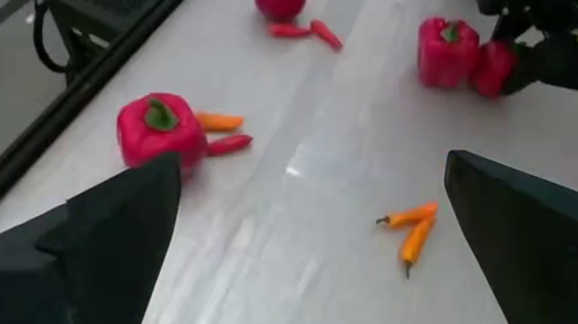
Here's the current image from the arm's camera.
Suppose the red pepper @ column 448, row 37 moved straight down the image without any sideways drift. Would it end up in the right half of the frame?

Yes.

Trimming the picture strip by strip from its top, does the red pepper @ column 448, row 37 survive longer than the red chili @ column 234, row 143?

No.

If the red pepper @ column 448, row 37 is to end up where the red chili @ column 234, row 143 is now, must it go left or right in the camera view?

Left.

